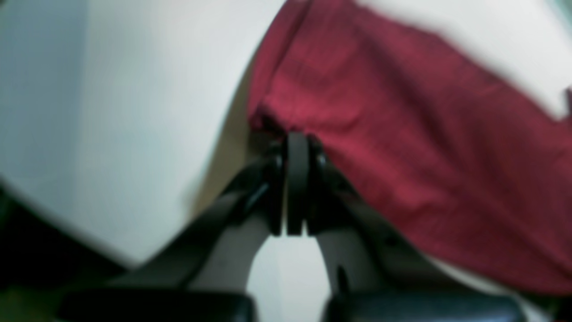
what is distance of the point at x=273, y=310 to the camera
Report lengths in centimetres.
17.9 cm
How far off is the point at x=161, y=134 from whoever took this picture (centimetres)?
17.9 cm
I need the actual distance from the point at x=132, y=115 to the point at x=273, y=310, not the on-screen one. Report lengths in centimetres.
17.7 cm
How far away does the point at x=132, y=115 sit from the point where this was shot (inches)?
7.0 in
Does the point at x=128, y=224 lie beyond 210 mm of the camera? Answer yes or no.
no
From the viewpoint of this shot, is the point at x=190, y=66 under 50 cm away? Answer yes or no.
yes
